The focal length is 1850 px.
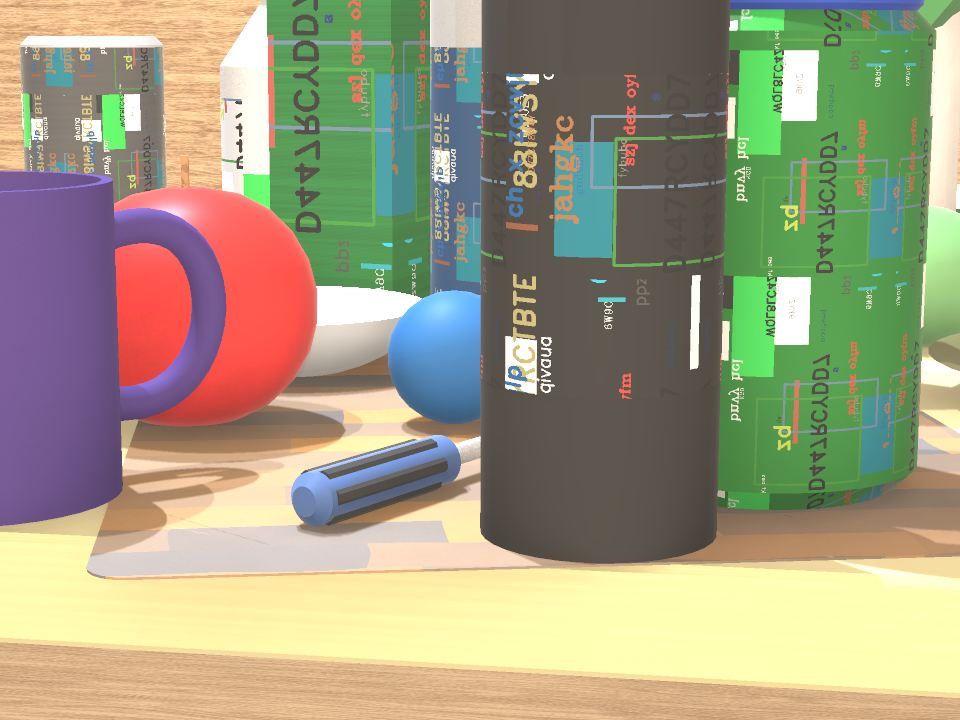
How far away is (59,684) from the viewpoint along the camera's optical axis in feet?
9.22

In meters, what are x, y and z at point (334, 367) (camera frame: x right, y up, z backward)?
(-0.052, -0.003, -0.668)

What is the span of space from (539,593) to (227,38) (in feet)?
10.70

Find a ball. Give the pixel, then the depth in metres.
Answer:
[439, 357], 0.574 metres

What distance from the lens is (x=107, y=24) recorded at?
369.2 centimetres

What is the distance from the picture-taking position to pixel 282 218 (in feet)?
2.68

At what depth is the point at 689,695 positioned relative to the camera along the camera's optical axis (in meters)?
2.77

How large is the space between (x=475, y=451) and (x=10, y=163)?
3.48 meters

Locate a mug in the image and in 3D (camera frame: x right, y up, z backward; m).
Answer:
(78,338), at (-0.104, 0.006, -0.480)

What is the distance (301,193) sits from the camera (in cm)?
81.1

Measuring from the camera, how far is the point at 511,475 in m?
0.45

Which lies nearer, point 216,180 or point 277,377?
point 277,377

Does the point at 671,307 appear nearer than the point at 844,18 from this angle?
Yes

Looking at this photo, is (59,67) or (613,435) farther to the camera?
(59,67)

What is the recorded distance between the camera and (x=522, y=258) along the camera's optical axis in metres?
0.44

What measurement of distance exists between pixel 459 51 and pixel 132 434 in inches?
6.76

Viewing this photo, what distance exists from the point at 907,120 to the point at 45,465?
0.787 ft

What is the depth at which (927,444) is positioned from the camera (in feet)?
1.87

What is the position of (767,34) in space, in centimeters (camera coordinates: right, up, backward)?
(7.2, 8.1, -46.4)
